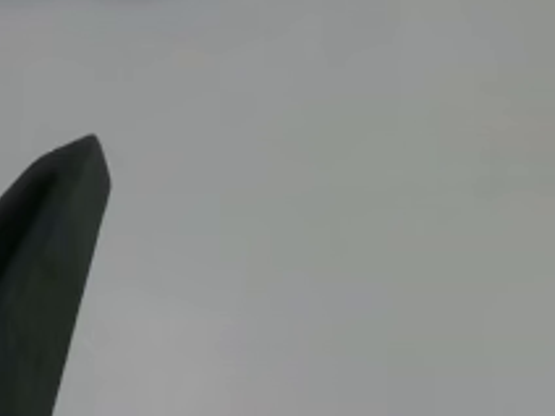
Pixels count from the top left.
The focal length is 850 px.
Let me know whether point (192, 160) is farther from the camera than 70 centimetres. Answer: nope
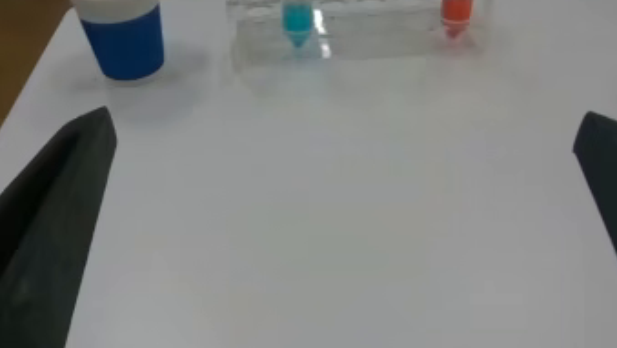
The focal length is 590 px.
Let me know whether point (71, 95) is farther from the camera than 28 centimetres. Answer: yep
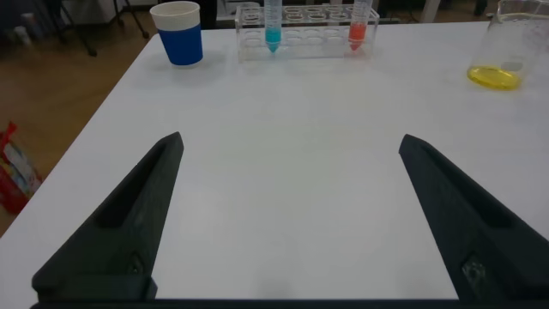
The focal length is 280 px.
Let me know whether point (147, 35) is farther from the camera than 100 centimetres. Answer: yep
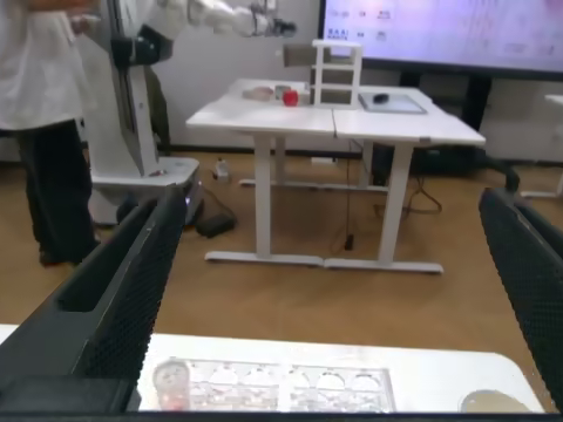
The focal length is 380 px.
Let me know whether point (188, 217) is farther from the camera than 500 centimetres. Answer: nope
